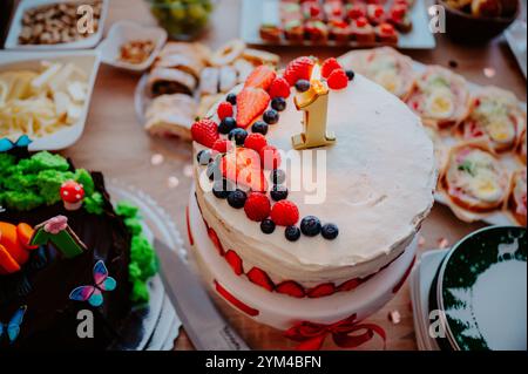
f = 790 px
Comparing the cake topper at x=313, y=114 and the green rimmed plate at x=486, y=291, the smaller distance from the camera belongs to the cake topper.
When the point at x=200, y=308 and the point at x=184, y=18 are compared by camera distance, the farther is the point at x=184, y=18.
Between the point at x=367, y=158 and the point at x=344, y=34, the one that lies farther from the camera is the point at x=344, y=34.
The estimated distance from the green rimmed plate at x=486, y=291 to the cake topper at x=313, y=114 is 27.0 cm.
